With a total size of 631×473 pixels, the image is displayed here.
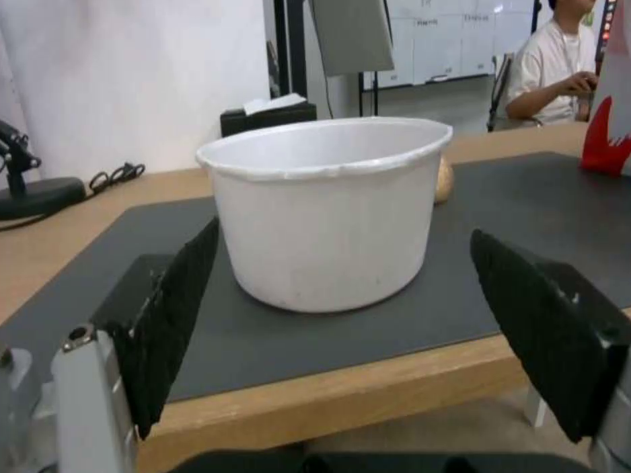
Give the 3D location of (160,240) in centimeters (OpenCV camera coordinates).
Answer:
(-19.9, 0.4, 41.9)

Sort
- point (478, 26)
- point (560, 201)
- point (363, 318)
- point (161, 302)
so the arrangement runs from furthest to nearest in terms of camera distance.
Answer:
point (478, 26) > point (560, 201) > point (363, 318) > point (161, 302)

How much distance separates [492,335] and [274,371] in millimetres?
160

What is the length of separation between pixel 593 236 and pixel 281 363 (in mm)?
344

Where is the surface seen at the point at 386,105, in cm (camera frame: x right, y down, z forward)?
(65.0, -90.1, 297.9)

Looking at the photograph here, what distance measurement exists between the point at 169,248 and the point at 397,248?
0.28m

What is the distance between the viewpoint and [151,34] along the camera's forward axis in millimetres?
729

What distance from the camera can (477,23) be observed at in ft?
9.39

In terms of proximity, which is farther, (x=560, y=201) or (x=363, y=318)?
(x=560, y=201)

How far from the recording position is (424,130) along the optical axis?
1.058 feet

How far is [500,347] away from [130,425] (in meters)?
0.23

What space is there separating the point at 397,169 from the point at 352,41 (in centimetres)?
177.2

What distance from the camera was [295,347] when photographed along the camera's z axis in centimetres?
24.2

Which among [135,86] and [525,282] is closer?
[525,282]

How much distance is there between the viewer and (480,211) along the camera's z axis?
42.0 cm

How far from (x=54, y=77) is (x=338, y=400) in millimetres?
858

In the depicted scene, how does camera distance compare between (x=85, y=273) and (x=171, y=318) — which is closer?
(x=171, y=318)

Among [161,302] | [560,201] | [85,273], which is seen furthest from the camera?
[560,201]

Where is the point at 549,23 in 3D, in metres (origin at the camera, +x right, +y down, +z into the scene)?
(1.368, -0.938, 1.884)

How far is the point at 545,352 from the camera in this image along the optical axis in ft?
0.30

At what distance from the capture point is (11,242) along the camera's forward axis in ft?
1.54

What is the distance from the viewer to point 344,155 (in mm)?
406

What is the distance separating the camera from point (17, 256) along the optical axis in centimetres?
41.8
